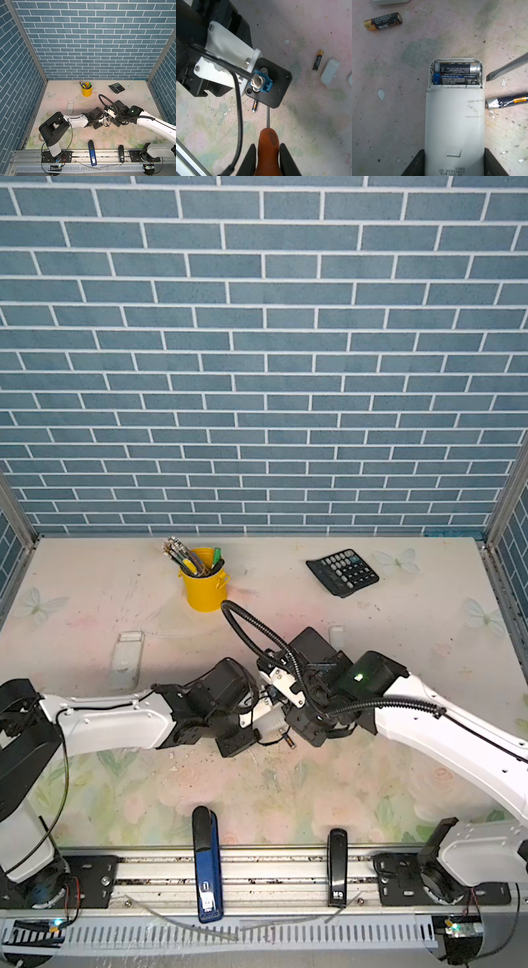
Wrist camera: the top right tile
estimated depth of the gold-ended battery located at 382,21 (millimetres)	114
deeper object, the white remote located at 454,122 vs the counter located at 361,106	counter
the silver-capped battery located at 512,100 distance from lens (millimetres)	89
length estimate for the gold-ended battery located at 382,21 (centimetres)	4
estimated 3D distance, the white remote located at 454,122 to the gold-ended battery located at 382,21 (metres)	0.13
